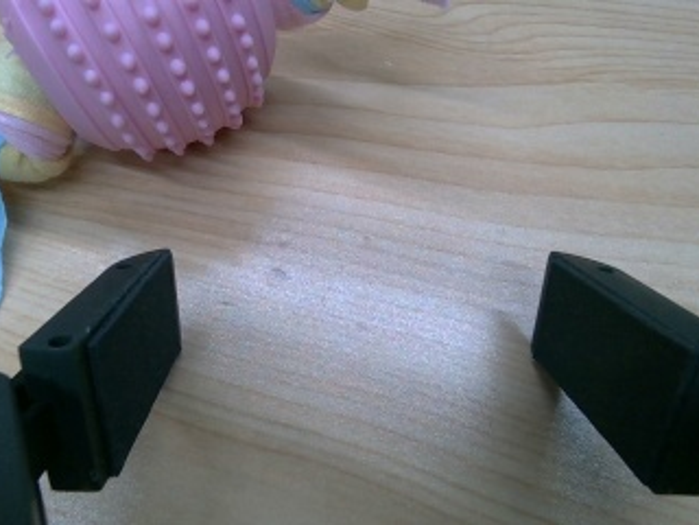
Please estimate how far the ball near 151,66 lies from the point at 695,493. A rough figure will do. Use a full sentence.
Between the ball near 151,66 and the point at 695,493, the distance is 11 centimetres.

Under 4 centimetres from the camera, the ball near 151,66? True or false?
False.

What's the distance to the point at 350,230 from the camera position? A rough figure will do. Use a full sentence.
In this image, the depth of the point at 350,230 is roughly 12 centimetres.

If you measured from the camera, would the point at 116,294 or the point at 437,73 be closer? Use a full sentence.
Comparing how far the point at 116,294 and the point at 437,73 are from the camera, the nearer is the point at 116,294.

